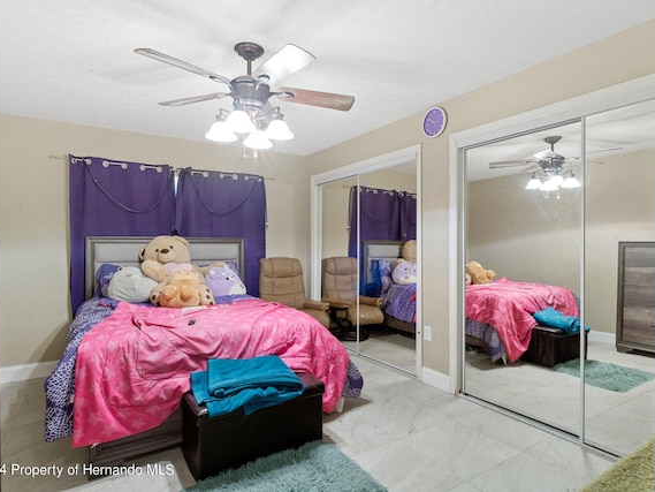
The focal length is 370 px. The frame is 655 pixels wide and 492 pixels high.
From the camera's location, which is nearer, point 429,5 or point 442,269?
point 429,5

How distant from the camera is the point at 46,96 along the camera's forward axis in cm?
304

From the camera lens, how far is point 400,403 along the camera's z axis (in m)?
2.82

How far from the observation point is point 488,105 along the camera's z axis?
2.75m

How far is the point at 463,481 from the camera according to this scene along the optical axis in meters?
1.92

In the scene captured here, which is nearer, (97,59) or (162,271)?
(97,59)

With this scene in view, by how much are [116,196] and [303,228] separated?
2232 millimetres

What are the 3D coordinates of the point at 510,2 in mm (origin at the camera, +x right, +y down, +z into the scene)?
(925, -1226, 1852)

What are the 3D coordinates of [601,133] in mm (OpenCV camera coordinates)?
(1640, -675, 2188)

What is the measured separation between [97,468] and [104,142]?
10.2 ft

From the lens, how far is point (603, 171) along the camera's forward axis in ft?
7.15

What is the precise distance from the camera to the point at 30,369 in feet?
11.5

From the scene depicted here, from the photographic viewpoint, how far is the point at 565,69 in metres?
2.31

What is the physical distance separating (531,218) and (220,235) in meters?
3.25

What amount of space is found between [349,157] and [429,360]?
7.72 feet

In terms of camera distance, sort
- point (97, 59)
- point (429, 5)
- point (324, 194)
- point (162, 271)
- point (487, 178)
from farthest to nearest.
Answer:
point (324, 194)
point (162, 271)
point (487, 178)
point (97, 59)
point (429, 5)

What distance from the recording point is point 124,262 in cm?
384

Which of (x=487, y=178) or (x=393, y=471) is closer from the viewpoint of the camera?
(x=393, y=471)

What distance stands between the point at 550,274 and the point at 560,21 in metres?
1.53

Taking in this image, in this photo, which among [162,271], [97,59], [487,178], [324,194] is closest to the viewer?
[97,59]

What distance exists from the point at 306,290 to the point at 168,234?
188 centimetres

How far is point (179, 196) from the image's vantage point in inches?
163

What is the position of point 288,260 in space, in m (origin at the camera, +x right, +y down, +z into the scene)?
(-0.49, 0.19, 4.70)
